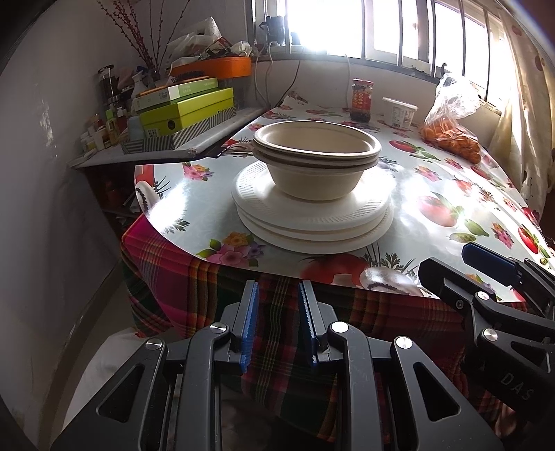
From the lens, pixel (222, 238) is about 0.205 m away.
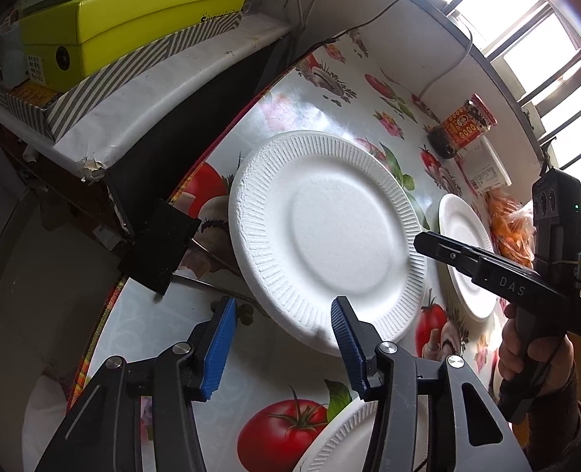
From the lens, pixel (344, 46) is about 0.344 m away.
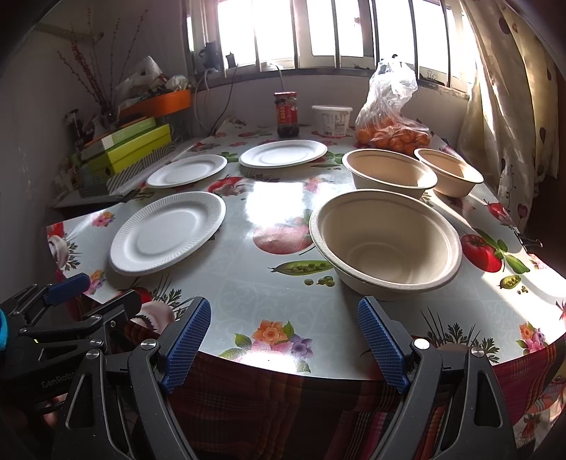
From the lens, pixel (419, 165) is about 0.261 m away.
